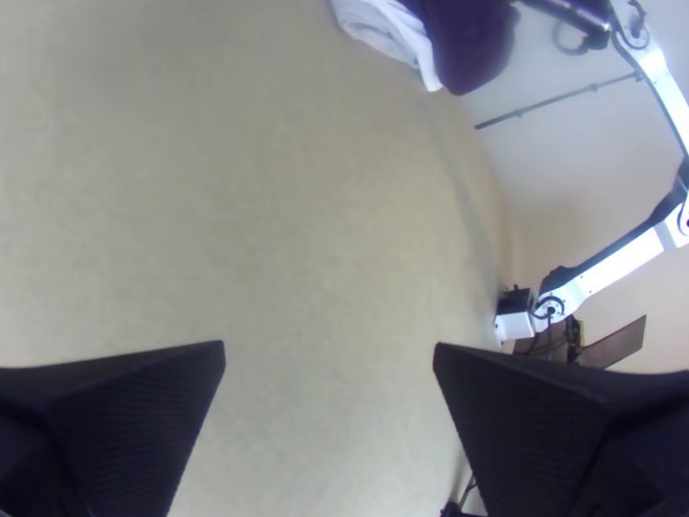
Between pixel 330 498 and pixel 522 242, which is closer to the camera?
pixel 330 498

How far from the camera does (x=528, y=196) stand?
4.024 feet

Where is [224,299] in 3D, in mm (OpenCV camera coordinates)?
(-79, 27, 226)

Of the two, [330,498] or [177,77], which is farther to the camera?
[330,498]

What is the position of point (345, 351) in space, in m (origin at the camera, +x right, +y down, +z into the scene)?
(0.001, 0.078, 0.297)

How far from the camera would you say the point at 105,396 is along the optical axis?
0.051m

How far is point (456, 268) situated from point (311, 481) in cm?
33.2

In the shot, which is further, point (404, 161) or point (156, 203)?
point (404, 161)

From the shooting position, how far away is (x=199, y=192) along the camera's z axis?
225mm

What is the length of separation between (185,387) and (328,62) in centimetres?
37.5

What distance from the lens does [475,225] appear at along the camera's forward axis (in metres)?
0.553

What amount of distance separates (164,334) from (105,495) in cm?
15.8

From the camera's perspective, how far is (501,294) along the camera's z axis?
1.933 ft

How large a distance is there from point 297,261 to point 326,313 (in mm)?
49

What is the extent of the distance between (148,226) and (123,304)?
0.166 feet

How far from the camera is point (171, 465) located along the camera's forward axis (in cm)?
7.1

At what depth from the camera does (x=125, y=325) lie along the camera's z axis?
0.175 meters

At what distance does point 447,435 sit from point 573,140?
111.9 centimetres

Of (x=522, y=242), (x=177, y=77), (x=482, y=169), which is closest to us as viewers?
(x=177, y=77)

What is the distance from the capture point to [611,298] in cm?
108.0

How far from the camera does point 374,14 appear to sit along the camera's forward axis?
0.389 m

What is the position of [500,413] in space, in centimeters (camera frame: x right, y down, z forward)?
(3.5, 3.4, 6.9)

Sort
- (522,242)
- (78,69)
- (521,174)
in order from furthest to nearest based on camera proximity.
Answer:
(521,174) → (522,242) → (78,69)
